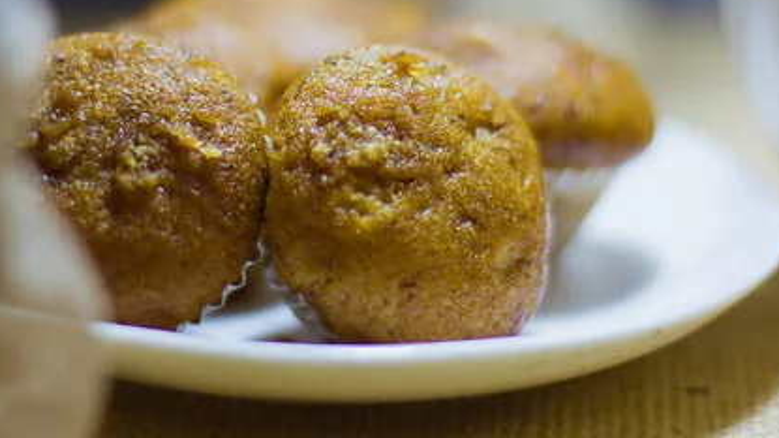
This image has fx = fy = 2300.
Which has the lower depth value, the golden brown muffin at pixel x=276, y=25 or the point at x=350, y=185? the point at x=350, y=185
The point at x=290, y=260 is how far from the camera, in cm? 41 centimetres
Checking: how far is the paper cupcake liner at pixel x=231, y=288 from the white ceramic plate at pixel x=575, y=331, in cm? 6 centimetres
Tell me the distance from the camera to the white ceramic plate. (Unit: cm) 41 centimetres
Say the depth of the paper cupcake liner at pixel x=231, y=288. (Unit: cm) 42 centimetres
